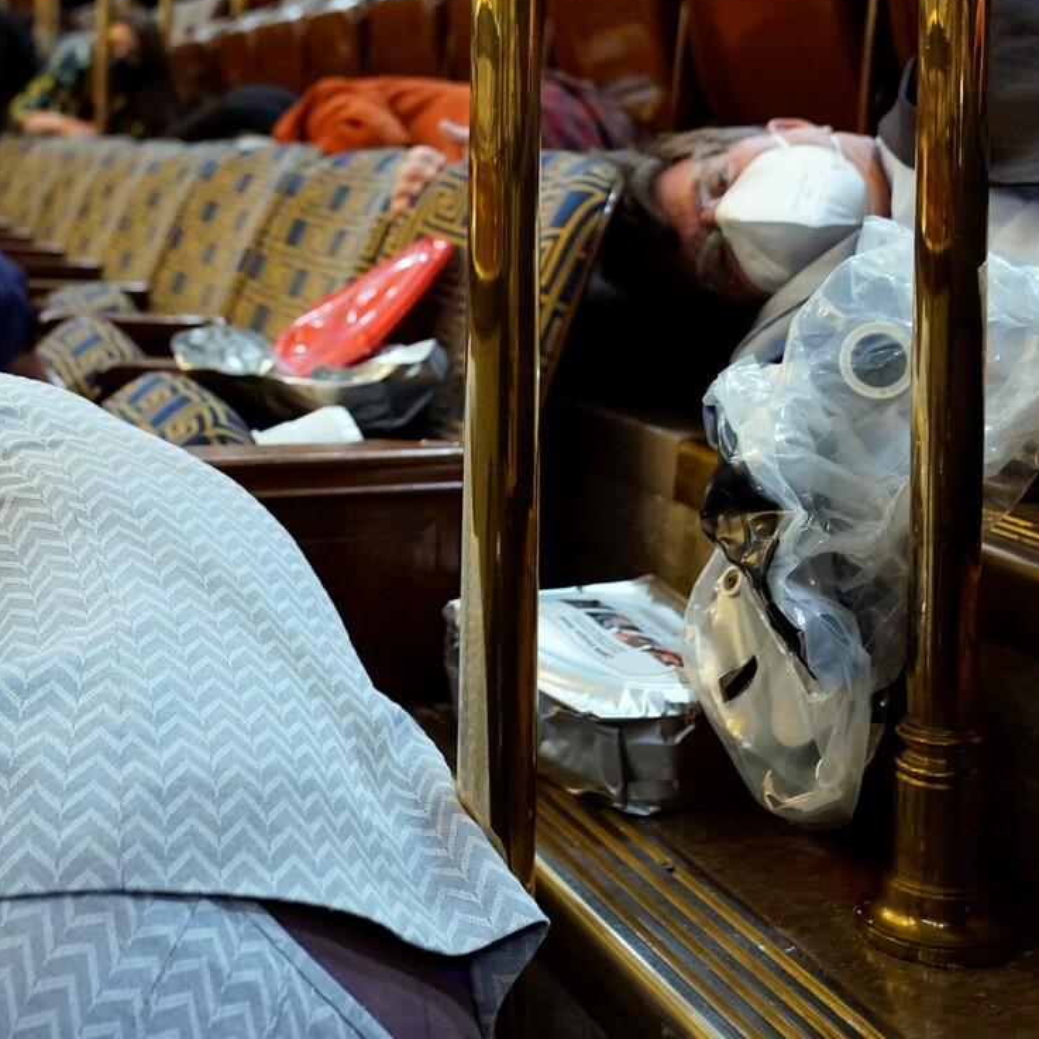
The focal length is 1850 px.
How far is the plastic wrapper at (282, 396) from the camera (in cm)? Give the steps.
Opposite edges: (170, 347), (448, 374)
Physical size: about 25.0 cm
Apparent size = sqrt((448 - 170)^2 + (374 - 347)^2) = 279 px
Depth = focal length * physical size / apparent size = 1850 * 25.0 / 279 = 165.8 cm
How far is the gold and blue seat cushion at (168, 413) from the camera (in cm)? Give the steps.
Opposite edges: (127, 382), (250, 444)
Physical size: about 12.2 cm
Apparent size = sqrt((250 - 127)^2 + (444 - 382)^2) = 138 px
Depth = focal length * physical size / apparent size = 1850 * 12.2 / 138 = 163.6 cm
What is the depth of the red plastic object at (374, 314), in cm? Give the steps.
Opposite edges: (278, 369), (454, 252)
Physical size: about 20.8 cm
Apparent size = sqrt((454 - 278)^2 + (369 - 252)^2) = 211 px
Depth = focal length * physical size / apparent size = 1850 * 20.8 / 211 = 182.4 cm
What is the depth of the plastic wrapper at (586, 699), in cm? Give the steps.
Opposite edges: (451, 688), (692, 690)
Physical size: about 15.8 cm
Apparent size = sqrt((692 - 451)^2 + (690 - 688)^2) = 241 px
Depth = focal length * physical size / apparent size = 1850 * 15.8 / 241 = 121.3 cm
